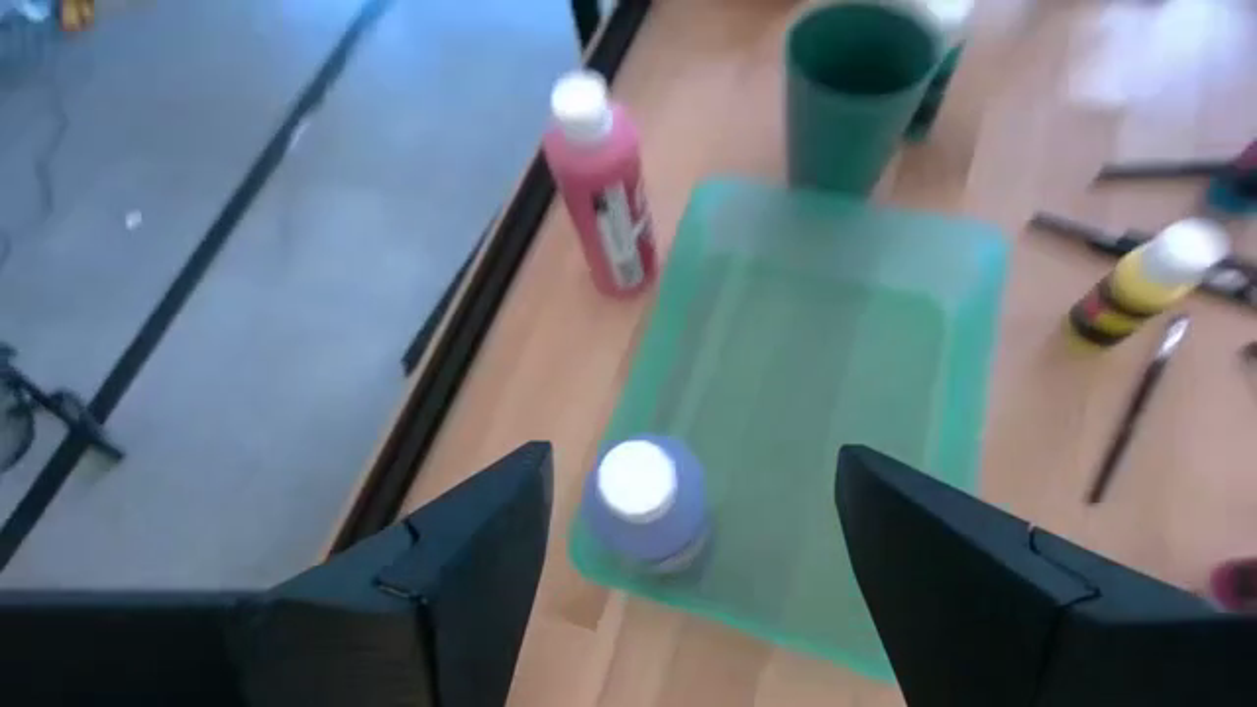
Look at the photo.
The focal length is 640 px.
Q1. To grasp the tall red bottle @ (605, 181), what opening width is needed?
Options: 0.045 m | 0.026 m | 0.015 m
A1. 0.045 m

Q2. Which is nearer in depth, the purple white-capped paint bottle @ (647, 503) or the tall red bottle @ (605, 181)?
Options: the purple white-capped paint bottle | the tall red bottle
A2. the purple white-capped paint bottle

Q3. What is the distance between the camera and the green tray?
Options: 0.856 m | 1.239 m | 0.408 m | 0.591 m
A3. 0.408 m

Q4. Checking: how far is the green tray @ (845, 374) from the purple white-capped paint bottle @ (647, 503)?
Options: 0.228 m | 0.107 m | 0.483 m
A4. 0.228 m

